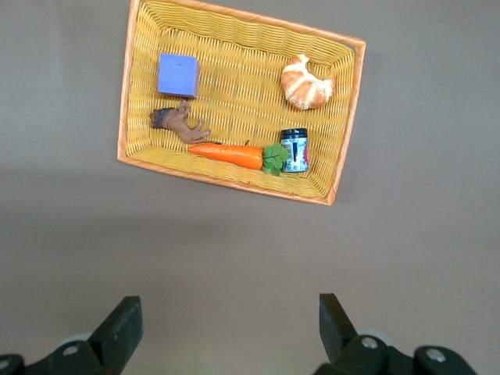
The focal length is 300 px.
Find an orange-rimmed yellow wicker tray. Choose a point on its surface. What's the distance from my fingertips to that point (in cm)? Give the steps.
Where the fingertips would meet: at (231, 298), depth ≈ 16.4 cm
Orange-rimmed yellow wicker tray: at (343, 124), depth ≈ 53.3 cm
Forward = object depth − fingertip depth = 53.3 − 16.4 = 36.9 cm
Right of the fingertips ≈ 17.3 cm
Down from the fingertips ≈ -17.3 cm
Straight-line distance = √(forward² + right² + down²) = √(36.9² + 17.3² + (-17.3)²) = 44.3 cm
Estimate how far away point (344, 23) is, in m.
0.558
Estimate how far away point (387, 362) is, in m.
0.097
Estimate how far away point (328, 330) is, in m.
0.131
